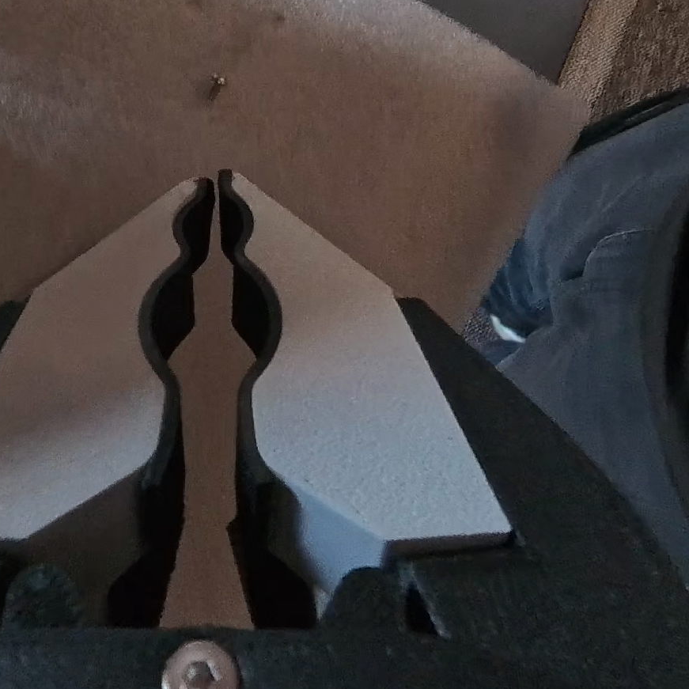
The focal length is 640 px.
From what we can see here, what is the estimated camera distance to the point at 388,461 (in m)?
0.077

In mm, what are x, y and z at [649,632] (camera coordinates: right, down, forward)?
(25, 24, 68)

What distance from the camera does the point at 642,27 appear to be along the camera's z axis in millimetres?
1317

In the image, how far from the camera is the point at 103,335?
85mm

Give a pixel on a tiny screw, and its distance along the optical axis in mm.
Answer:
(214, 88), 171 mm

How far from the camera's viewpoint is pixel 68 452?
0.071 meters

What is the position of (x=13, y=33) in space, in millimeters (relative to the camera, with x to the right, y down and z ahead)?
(-99, -92, 162)

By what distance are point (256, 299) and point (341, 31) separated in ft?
0.380

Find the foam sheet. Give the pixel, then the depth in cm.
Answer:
(36, 70), 16.3 cm

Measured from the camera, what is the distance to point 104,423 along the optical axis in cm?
7.5

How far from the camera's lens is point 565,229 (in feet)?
1.573

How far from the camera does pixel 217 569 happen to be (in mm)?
169

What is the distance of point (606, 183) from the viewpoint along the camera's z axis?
0.451m
